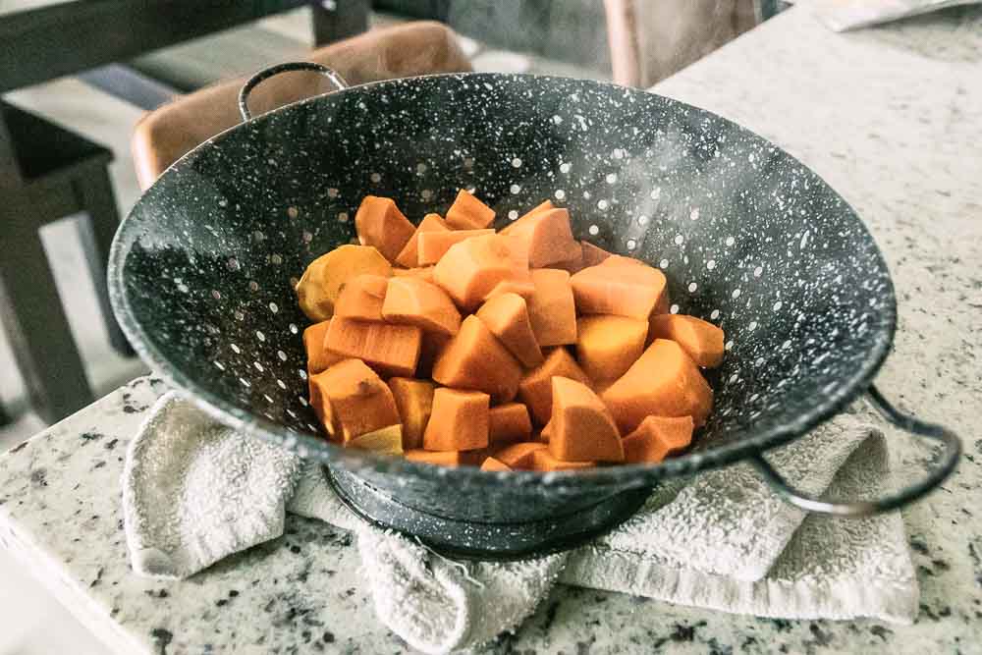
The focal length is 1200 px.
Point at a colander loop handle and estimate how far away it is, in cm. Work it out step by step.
Location: (890, 499)
Opposite edges: (782, 497), (960, 442)
Size in pixels = √((960 - 782)² + (497 - 442)²) = 186 px
True size ≈ 5.9 cm
Depth = focal length · true size / size in pixels = 1200 · 5.9 / 186 = 38.1 cm
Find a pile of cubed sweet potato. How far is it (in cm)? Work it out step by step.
Location: (500, 344)
Opposite edges: (300, 305), (703, 379)
Size in pixels = √((703 - 300)² + (379 - 305)²) = 410 px
True size ≈ 15.7 cm
Depth = focal length · true size / size in pixels = 1200 · 15.7 / 410 = 46.0 cm
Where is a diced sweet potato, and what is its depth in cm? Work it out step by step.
Location: (659, 388)
Opposite edges: (604, 402), (702, 377)
Size in pixels = √((702 - 604)² + (402 - 377)²) = 101 px
True size ≈ 3.8 cm
Depth = focal length · true size / size in pixels = 1200 · 3.8 / 101 = 45.1 cm
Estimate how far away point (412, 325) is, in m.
0.457
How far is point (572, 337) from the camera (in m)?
0.473
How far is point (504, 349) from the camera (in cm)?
45.6
